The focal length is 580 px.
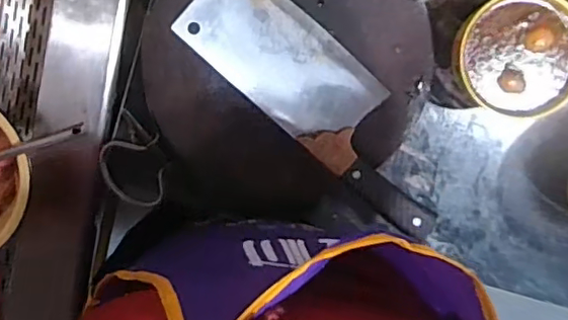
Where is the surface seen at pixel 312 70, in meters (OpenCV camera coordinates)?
(0.023, -0.079, 0.510)

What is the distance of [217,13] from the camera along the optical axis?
0.497 meters

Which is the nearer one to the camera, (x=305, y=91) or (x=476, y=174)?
(x=305, y=91)

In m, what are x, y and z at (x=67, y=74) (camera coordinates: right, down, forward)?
(-0.200, -0.079, 0.511)

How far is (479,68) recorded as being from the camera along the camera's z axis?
0.535 metres

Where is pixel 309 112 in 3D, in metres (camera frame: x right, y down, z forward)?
(0.020, -0.042, 0.516)

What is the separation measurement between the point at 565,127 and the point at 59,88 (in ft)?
1.588

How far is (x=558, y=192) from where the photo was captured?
61.6cm

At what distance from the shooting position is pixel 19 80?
0.546m

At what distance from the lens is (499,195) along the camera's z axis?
61.1cm

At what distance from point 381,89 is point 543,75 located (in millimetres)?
140

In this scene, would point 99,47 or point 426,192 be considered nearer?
point 99,47

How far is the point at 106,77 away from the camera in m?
0.523

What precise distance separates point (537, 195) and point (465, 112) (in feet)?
0.369

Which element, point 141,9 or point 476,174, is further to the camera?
point 476,174

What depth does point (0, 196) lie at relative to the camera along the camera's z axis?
0.525 meters

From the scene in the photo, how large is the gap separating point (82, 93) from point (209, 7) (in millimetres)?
143

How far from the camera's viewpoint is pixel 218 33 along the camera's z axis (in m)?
0.501

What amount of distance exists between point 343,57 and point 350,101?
39mm

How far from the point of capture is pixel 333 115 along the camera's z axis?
517mm

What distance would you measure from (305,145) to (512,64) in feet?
0.635
